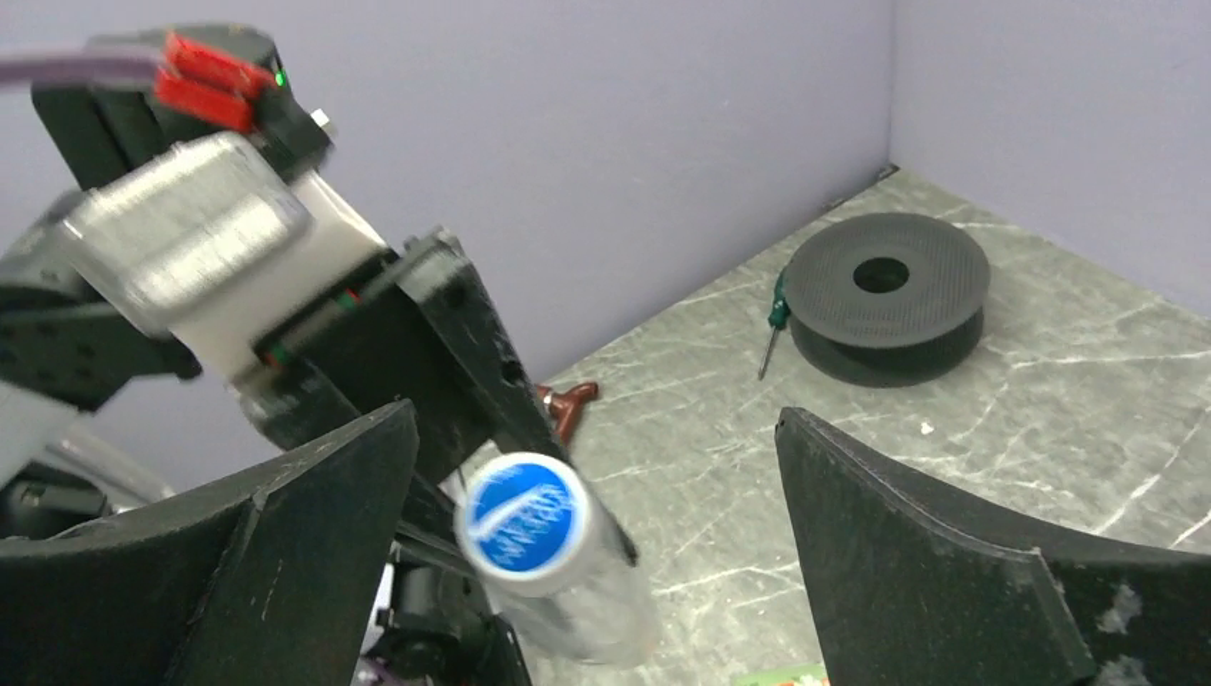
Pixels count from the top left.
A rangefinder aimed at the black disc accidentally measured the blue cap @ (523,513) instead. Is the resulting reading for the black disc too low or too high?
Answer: too low
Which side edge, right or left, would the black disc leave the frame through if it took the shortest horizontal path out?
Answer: right
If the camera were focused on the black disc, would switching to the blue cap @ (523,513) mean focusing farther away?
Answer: no
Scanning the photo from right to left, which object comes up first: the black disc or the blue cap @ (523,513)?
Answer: the black disc
